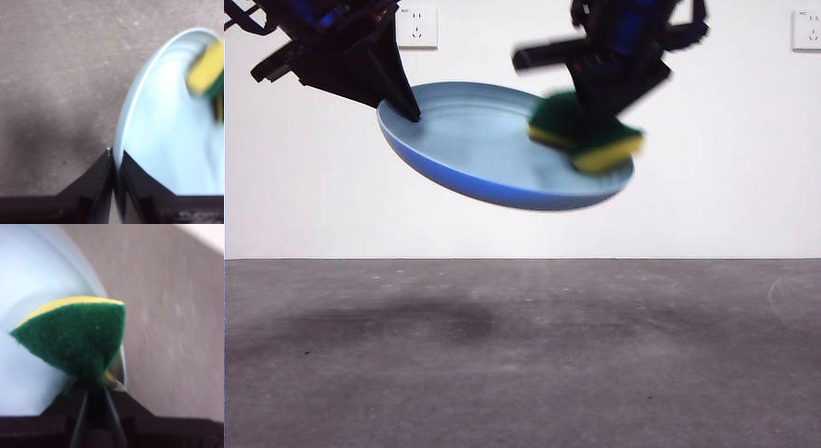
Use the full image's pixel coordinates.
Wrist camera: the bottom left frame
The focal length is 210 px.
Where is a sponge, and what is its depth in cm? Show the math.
Position in the image: (75, 336)
Edges: (58, 369), (74, 296)
Size in pixels = √((74 − 58)² + (369 − 296)²) = 75 px
Actual size ≈ 4.4 cm
Distance = focal length × actual size ÷ size in pixels = 210 × 4.4 ÷ 75 = 12.3 cm
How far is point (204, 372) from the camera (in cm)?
38.1
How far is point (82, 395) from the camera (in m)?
0.10
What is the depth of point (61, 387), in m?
0.21
